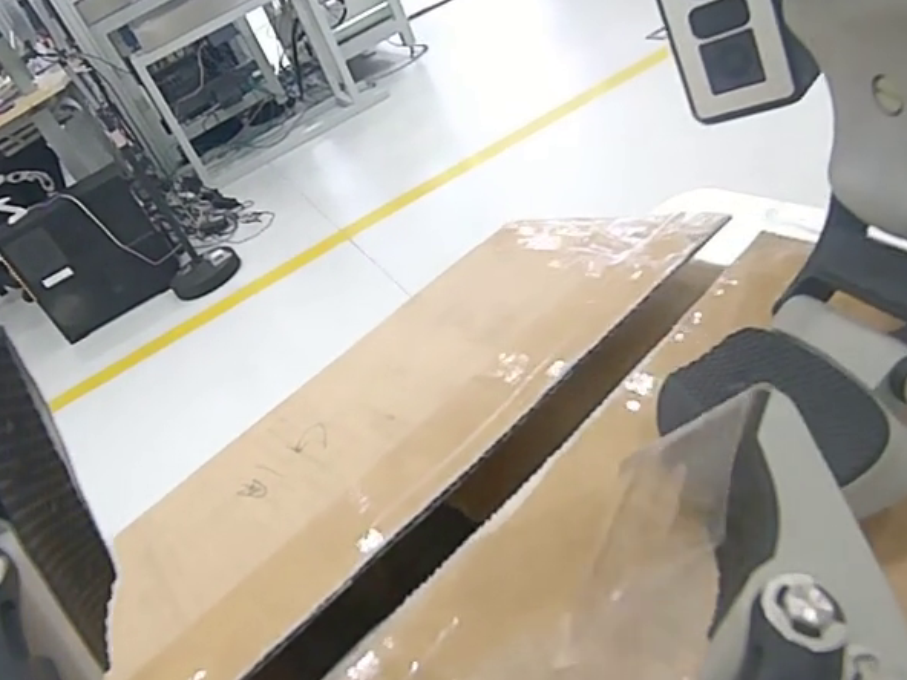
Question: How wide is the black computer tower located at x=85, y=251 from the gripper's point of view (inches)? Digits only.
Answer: 19.2

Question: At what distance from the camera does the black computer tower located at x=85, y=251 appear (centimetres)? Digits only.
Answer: 252.5

